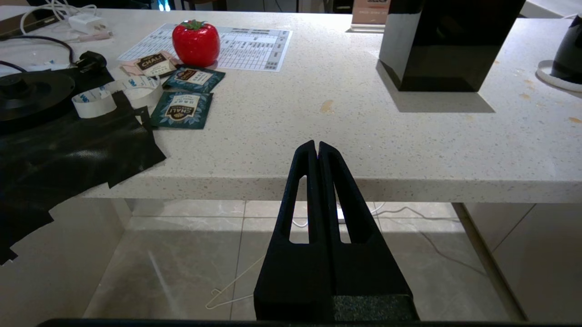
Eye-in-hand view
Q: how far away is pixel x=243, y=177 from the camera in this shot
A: 329 millimetres
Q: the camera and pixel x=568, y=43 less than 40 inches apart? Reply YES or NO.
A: YES
